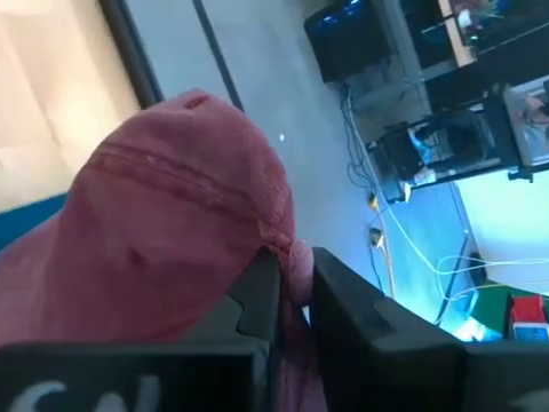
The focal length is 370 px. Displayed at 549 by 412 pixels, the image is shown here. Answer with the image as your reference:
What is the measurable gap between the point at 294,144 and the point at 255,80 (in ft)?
1.359

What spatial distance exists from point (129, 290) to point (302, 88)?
90.82 inches

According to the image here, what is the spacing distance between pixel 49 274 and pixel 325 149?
2.312 meters

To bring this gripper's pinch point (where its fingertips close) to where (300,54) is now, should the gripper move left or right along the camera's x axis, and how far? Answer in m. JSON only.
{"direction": "right", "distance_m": 0.155}

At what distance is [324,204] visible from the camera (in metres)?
2.252

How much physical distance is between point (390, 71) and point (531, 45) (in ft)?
2.769

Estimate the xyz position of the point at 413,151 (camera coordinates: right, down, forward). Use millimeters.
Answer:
(1103, -434, 3051)

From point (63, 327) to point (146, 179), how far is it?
67mm

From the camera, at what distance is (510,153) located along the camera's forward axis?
2684 millimetres

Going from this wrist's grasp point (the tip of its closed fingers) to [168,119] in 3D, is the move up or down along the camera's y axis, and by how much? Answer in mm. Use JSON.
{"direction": "up", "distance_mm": 48}

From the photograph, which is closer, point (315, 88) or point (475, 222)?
point (315, 88)

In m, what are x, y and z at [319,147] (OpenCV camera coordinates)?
(0.275, -0.365, 2.337)

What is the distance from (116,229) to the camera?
0.428ft

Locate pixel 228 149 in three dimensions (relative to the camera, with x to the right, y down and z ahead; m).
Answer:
(-0.015, -0.018, 0.119)

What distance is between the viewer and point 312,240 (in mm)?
2076

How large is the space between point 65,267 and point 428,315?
346.6cm

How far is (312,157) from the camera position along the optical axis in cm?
223.9

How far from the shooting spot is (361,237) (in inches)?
100.97

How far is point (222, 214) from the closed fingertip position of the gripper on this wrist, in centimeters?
2.7

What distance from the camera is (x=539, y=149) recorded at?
2.629 metres

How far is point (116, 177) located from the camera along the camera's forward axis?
13.0 centimetres

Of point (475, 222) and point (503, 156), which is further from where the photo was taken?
point (475, 222)

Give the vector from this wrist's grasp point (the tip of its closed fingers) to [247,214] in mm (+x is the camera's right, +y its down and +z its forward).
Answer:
(-11, -16, 6)

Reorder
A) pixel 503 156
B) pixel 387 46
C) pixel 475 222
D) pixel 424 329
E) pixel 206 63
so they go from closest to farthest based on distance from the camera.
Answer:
pixel 424 329 → pixel 206 63 → pixel 387 46 → pixel 503 156 → pixel 475 222

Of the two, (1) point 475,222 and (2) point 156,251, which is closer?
(2) point 156,251

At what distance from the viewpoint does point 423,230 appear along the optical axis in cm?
347.2

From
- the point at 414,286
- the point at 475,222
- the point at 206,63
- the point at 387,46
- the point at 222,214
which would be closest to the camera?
the point at 222,214
